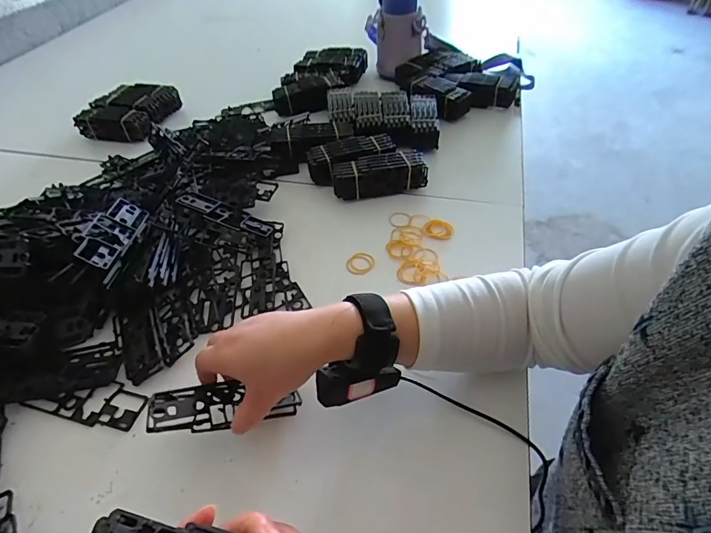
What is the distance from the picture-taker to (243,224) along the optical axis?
0.536 meters

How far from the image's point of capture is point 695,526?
188 mm

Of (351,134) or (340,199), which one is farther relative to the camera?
(351,134)

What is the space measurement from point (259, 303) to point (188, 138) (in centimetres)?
38.1

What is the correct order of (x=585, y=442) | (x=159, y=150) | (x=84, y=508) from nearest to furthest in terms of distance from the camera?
1. (x=585, y=442)
2. (x=84, y=508)
3. (x=159, y=150)

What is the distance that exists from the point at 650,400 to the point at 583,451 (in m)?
0.048

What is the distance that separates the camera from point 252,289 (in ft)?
1.574

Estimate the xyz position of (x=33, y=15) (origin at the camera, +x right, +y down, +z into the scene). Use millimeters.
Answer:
(-858, -671, 1128)

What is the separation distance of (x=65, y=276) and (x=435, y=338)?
385 millimetres

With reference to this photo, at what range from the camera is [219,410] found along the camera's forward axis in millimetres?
362

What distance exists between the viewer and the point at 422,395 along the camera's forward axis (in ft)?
1.262

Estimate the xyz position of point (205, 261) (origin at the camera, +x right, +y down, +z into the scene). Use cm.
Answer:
(-18.6, -0.7, 52.3)

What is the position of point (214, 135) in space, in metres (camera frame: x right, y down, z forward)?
(-0.224, -0.209, 0.670)

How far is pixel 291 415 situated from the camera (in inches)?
14.87

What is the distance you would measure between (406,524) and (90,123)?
2.604 feet

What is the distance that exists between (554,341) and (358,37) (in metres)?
1.396

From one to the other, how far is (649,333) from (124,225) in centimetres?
53.2

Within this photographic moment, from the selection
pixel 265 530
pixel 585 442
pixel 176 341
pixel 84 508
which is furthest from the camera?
pixel 176 341

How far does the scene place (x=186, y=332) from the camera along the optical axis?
445 mm

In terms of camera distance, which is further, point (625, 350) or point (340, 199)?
point (340, 199)

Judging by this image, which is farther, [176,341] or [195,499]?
[176,341]

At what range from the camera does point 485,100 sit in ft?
2.478

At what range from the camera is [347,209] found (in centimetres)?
58.0
